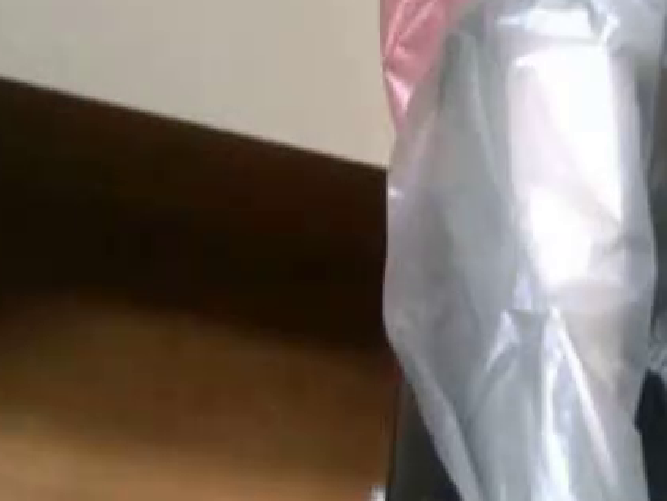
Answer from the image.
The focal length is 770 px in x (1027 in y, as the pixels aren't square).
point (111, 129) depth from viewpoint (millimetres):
642
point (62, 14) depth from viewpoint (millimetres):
302
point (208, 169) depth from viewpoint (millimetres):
645
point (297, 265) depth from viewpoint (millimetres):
640
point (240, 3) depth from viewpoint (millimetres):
292
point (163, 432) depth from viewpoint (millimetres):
491
